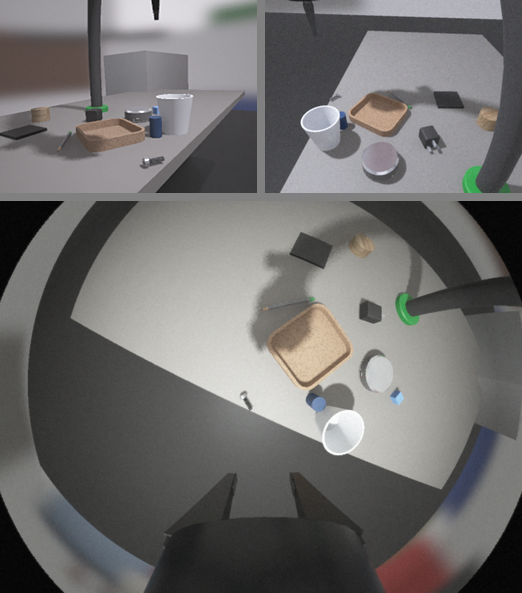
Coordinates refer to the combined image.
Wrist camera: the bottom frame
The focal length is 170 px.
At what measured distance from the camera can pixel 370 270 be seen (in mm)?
295

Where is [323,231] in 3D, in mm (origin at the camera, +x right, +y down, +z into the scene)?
(160, -426, 275)

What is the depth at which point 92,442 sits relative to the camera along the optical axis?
1264 mm

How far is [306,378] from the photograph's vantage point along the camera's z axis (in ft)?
1.128

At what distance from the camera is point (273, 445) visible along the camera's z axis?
125.4 cm

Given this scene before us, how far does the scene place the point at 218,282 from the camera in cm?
30.6

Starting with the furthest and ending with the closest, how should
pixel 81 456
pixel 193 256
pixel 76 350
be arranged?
1. pixel 81 456
2. pixel 76 350
3. pixel 193 256

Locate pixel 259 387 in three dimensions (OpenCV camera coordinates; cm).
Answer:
(-0.2, -1.9, 34.9)

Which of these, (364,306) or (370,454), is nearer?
(364,306)

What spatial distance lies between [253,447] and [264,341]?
104.5cm

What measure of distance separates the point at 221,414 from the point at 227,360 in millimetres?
916

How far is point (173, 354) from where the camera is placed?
0.334 m

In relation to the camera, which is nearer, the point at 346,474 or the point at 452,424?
the point at 452,424

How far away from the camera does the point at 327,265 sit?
0.978ft

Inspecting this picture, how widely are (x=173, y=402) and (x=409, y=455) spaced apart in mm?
1400

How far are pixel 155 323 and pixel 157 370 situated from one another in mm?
989

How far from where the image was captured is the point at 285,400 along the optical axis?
1.165ft
